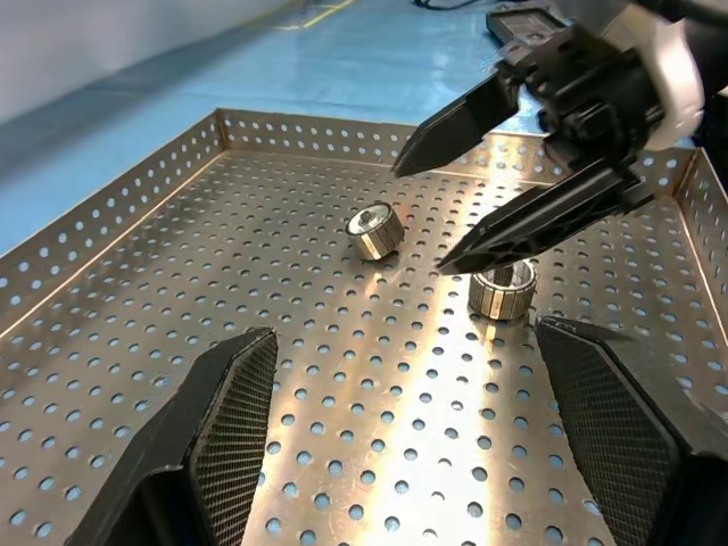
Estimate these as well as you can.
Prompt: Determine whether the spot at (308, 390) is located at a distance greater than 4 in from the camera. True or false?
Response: True.

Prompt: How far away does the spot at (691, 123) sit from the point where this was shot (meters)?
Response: ~0.169 m.

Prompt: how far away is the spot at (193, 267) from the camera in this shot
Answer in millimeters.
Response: ~296 mm.

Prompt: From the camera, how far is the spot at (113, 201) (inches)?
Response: ~12.6 in.

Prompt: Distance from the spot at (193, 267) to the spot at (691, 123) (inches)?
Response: ~10.8 in.

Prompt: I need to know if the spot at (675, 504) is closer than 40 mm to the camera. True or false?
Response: False.

